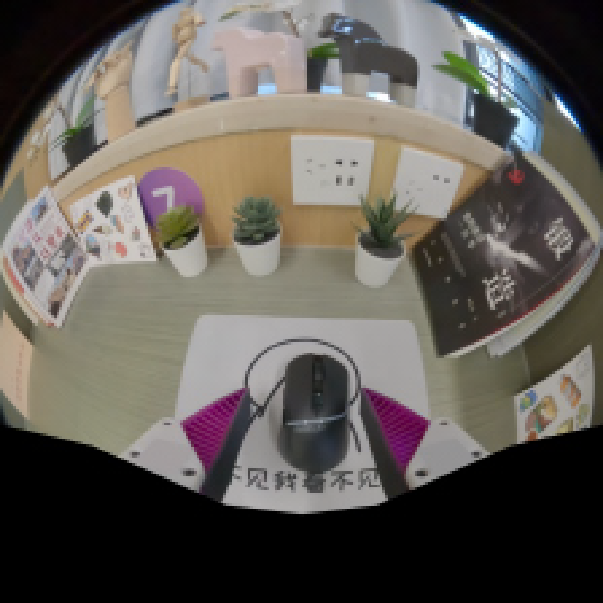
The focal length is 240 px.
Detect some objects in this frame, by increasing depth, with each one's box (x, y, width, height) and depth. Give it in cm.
black computer mouse: [277, 353, 73, 121]; 15.5 cm
white power socket: [393, 148, 70, 70]; 22.2 cm
white power socket: [291, 135, 83, 70]; 22.7 cm
purple round sign: [137, 167, 68, 59]; 24.4 cm
small potted succulent: [232, 197, 48, 80]; 25.0 cm
small potted succulent: [355, 194, 60, 94]; 25.2 cm
small potted succulent: [156, 205, 51, 72]; 25.5 cm

